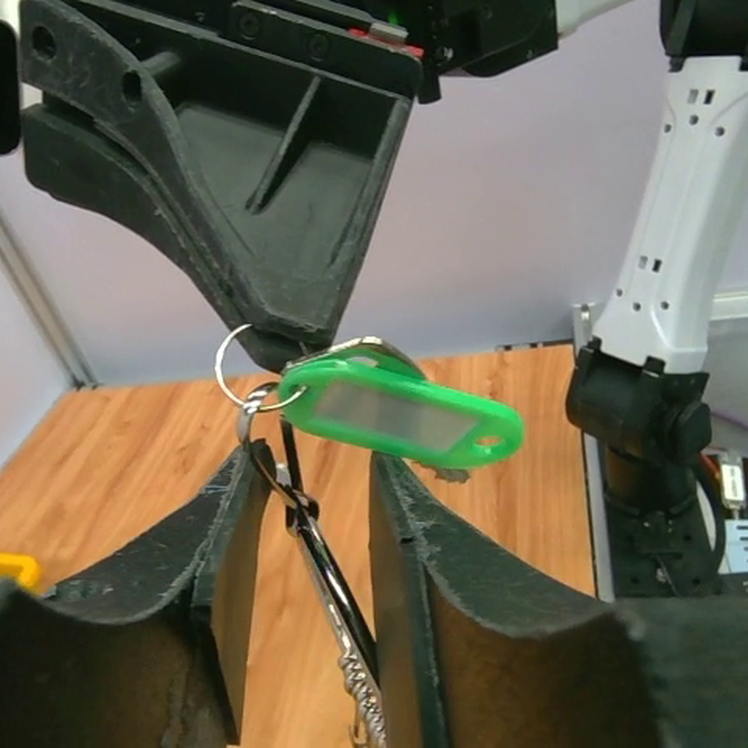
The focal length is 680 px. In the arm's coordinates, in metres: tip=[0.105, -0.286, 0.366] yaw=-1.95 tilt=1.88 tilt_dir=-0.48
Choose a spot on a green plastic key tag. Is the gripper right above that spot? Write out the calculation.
Green plastic key tag: pixel (398, 413)
Where the gripper would land: (314, 459)
Offset right in the image ≈ 0.022 m
Offset up in the image ≈ -0.018 m (measured parallel to the ground, though from here the point appears above the landing spot)
Image right, in the arm's axes = (cos(yaw), sin(yaw)) = (cos(-1.95), sin(-1.95)) = (-0.370, -0.929)
Image up, in the arm's axes = (-sin(yaw), cos(yaw)) = (0.929, -0.370)
Move = offset right * image right + offset up * image up = 0.022 * (-0.370, -0.929) + (-0.018) * (0.929, -0.370) = (-0.025, -0.014) m
New position = tip + move = (0.105, -0.286) + (-0.025, -0.014) = (0.080, -0.300) m
Length of the move = sqrt((-0.025)^2 + (-0.014)^2) = 0.029 m
Lined up (within 0.02 m)? 0.029 >= 0.02, so no
